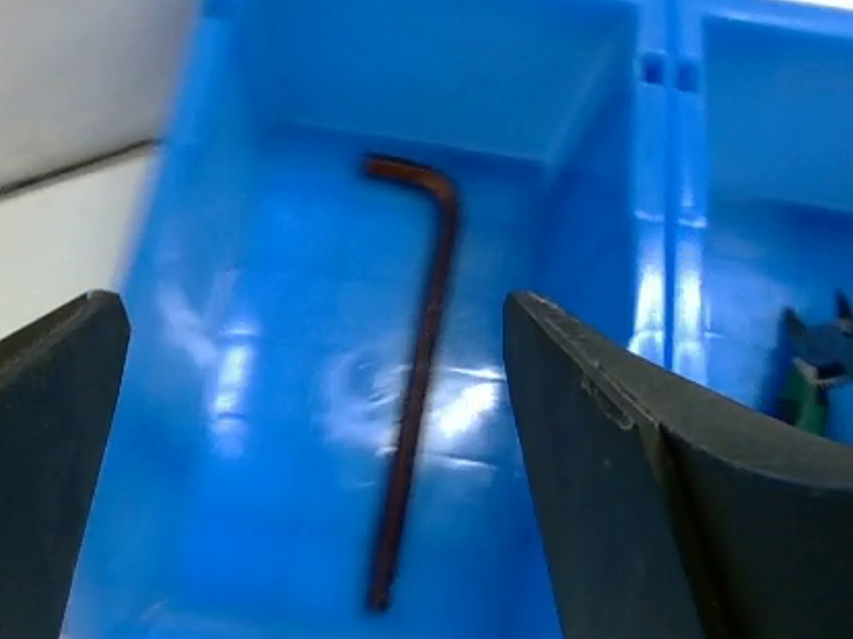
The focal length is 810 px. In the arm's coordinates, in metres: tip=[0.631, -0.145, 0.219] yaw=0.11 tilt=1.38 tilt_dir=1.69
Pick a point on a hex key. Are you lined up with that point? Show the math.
Hex key: at (419, 372)
Where the gripper would land if lowered straight down: (330, 477)
Error right in the image ≈ 0.034 m
Error up in the image ≈ 0.038 m
Image right, in the arm's axes = (cos(yaw), sin(yaw)) = (cos(0.11), sin(0.11)) = (0.994, 0.110)
Image up, in the arm's axes = (-sin(yaw), cos(yaw)) = (-0.110, 0.994)
Move = error right * image right + error up * image up = 0.034 * (0.994, 0.110) + 0.038 * (-0.110, 0.994) = (0.030, 0.042) m
Goal = tip + move = (0.631, -0.145) + (0.030, 0.042) = (0.661, -0.103) m
Length of the move = sqrt(0.030^2 + 0.042^2) = 0.052 m
Lined up (within 0.02 m)? 0.052 >= 0.02, so no
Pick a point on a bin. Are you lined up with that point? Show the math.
Bin: at (355, 1)
Where the gripper would land if lowered straight down: (330, 477)
Error right in the image ≈ 0.010 m
Error up in the image ≈ 0.140 m
Image right, in the arm's axes = (cos(yaw), sin(yaw)) = (cos(0.11), sin(0.11)) = (0.994, 0.110)
Image up, in the arm's axes = (-sin(yaw), cos(yaw)) = (-0.110, 0.994)
Move = error right * image right + error up * image up = 0.010 * (0.994, 0.110) + 0.140 * (-0.110, 0.994) = (-0.005, 0.140) m
Goal = tip + move = (0.631, -0.145) + (-0.005, 0.140) = (0.626, -0.005) m
Length of the move = sqrt((-0.005)^2 + 0.140^2) = 0.140 m
Lined up (within 0.02 m)? 0.140 >= 0.02, so no
